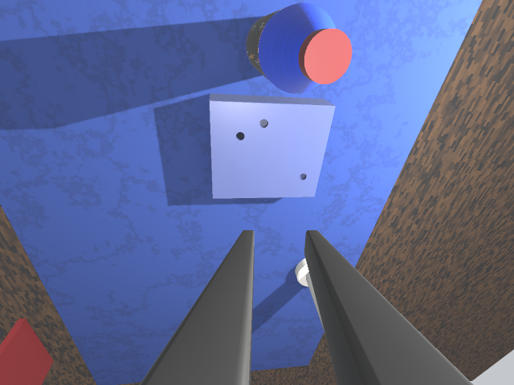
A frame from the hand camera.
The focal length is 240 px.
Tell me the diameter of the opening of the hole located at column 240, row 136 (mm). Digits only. 12
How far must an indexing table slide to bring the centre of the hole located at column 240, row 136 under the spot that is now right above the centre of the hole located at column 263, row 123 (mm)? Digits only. 36
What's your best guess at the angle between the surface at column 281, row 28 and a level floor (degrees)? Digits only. 65
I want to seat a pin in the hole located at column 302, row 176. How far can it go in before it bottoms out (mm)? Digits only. 5
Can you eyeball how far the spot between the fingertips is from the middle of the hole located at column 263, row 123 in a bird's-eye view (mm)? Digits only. 32
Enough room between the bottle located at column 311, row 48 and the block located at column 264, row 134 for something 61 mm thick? No
